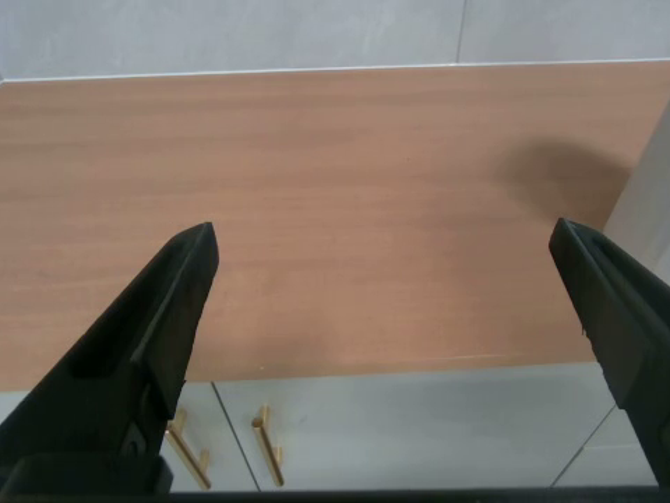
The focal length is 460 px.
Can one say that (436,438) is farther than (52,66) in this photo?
No

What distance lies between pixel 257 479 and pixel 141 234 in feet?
1.036

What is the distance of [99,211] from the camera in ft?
1.641

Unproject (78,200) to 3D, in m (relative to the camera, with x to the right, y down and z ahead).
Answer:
(-0.287, -0.057, 0.516)

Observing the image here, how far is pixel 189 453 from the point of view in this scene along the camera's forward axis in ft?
1.459

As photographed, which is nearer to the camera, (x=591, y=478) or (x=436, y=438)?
(x=436, y=438)

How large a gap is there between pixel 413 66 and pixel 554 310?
21.80 inches

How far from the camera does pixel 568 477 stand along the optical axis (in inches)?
24.06

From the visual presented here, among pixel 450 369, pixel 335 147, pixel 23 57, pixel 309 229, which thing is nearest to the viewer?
pixel 450 369

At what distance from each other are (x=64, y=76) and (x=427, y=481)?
0.847m

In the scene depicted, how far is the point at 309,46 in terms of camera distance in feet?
2.477

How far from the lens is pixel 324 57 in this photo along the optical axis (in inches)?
30.27

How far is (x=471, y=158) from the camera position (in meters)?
0.567

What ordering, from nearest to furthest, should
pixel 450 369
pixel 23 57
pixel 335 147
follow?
1. pixel 450 369
2. pixel 335 147
3. pixel 23 57

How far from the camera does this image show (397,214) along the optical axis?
1.591 feet

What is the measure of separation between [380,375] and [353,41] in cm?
59.8

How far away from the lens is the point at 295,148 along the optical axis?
23.20 inches

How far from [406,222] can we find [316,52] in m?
0.431

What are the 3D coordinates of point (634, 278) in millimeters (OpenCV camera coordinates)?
(68, 6, 99)

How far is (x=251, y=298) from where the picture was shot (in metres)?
0.403

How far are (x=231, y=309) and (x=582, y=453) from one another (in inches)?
19.08

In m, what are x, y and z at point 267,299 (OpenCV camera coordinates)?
(-0.059, 0.042, 0.401)

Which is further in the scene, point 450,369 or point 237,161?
point 237,161
